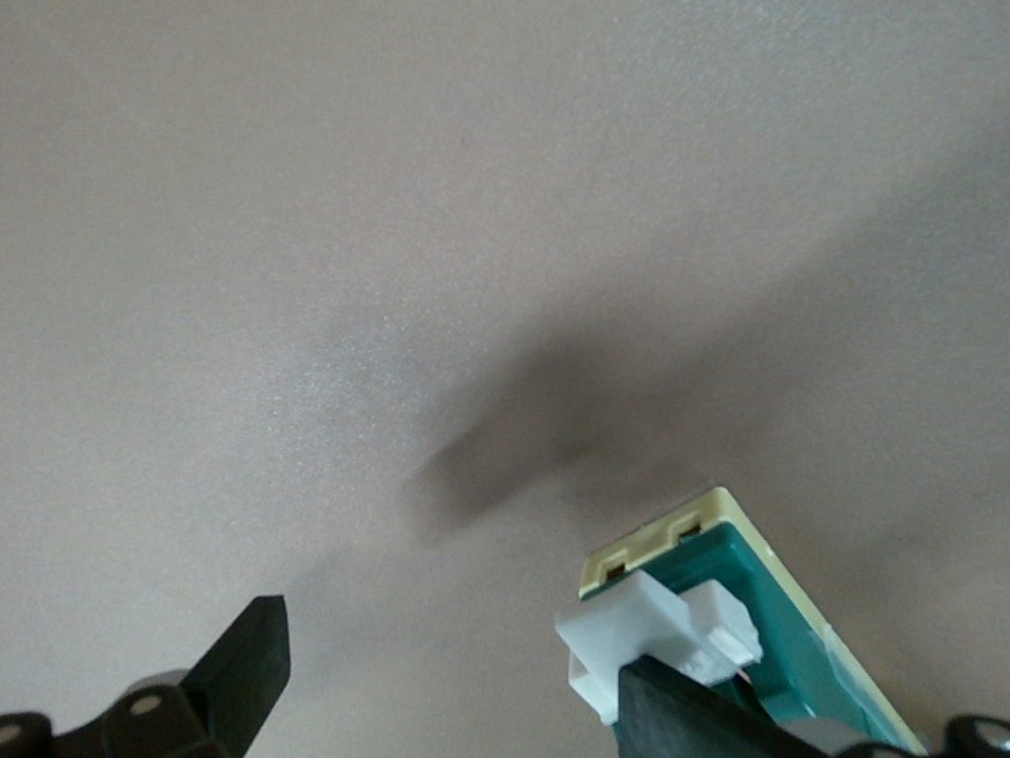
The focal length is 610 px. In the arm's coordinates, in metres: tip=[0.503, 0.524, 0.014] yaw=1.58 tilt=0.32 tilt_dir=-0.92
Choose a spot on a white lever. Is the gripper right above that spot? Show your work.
White lever: pixel (655, 632)
Spot straight below the gripper: (483, 572)
Gap right in the picture ≈ 0.049 m
Gap up in the picture ≈ 0.024 m, after correcting for the viewing angle (in raw pixels, the point is below the landing spot)
Picture right, in the arm's axes = (cos(yaw), sin(yaw)) = (cos(1.58), sin(1.58)) = (-0.009, 1.000)
Picture up, in the arm's axes = (-sin(yaw), cos(yaw)) = (-1.000, -0.009)
Move = gap right × picture right + gap up × picture up = 0.049 × (-0.009, 1.000) + 0.024 × (-1.000, -0.009) = (-0.024, 0.049) m
Target = tip + move = (0.503, 0.524) + (-0.024, 0.049) = (0.479, 0.573) m
Length of the move = √((-0.024)² + 0.049²) = 0.055 m
Lined up (within 0.02 m)? 0.055 ≥ 0.02, so no
